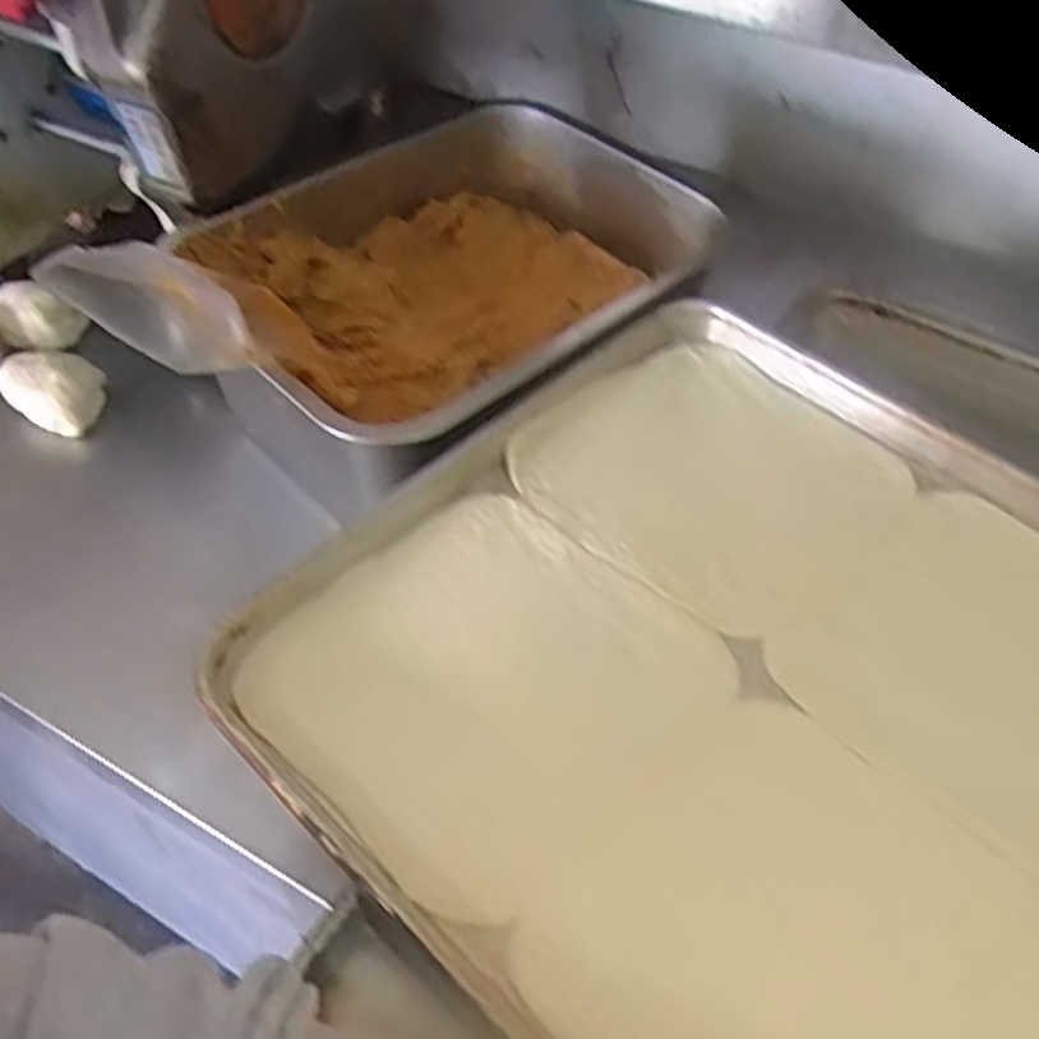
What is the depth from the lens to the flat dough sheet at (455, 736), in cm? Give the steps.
Edge pixels: (395, 881), (678, 608)
Real span across the view ~ 19.0 cm
Span in the image = sqrt((678 - 395)**2 + (881 - 608)**2) = 393 px
Focal length ~ 920 px
Distance = focal length * real span / span in the image = 920 * 19.0 / 393 = 44.5 cm
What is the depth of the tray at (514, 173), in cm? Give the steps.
Edge pixels: (264, 381), (706, 196)
Real span across the view ~ 34.1 cm
Span in the image = sqrt((706 - 264)**2 + (381 - 196)**2) = 479 px
Distance = focal length * real span / span in the image = 920 * 34.1 / 479 = 65.5 cm
